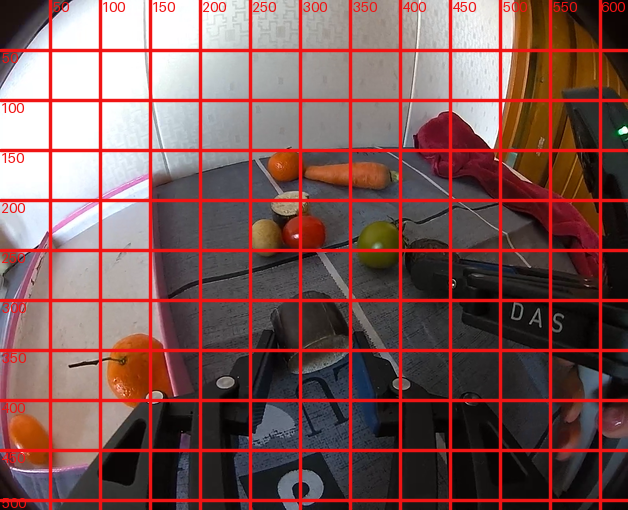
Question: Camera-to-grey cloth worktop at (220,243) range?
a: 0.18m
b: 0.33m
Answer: a

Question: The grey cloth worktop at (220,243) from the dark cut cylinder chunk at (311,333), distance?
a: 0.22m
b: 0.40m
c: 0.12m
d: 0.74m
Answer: c

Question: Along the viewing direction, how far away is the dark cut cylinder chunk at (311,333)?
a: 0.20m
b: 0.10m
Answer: b

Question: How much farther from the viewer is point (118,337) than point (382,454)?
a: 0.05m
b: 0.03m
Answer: b

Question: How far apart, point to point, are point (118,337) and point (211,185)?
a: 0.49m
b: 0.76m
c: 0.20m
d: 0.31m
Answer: c

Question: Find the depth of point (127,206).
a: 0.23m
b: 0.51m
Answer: a

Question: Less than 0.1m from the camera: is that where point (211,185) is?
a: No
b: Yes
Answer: a

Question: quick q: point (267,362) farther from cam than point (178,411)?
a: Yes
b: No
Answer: a

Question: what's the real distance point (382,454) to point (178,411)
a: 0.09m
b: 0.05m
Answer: a

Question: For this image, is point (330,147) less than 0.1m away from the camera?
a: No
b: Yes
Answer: a

